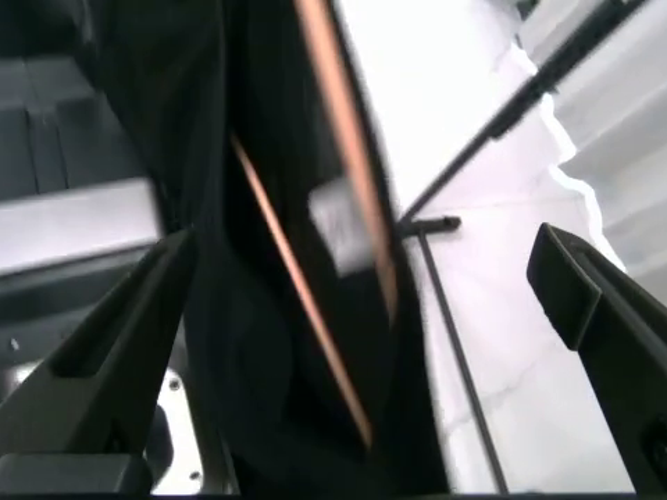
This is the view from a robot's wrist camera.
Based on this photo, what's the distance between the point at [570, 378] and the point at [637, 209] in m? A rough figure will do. 0.5 metres
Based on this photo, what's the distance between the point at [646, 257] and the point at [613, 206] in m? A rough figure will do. 0.2 metres
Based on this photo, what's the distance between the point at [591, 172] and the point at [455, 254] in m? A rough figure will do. 0.6 metres
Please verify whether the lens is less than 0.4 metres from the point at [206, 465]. yes
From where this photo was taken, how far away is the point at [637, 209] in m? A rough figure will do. 1.3 metres
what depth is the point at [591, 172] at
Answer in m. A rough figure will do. 1.4 metres
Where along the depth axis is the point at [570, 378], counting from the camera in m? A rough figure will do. 1.2 metres
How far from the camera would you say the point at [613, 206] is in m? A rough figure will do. 1.4 metres
